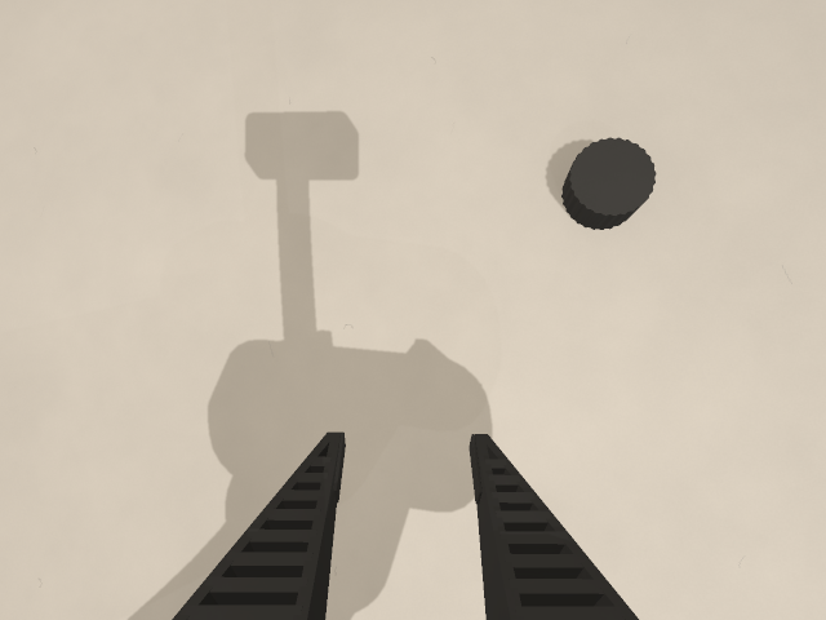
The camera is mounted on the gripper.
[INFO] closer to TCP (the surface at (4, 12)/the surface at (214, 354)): surface at (214, 354)
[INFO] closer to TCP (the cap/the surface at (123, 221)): cap
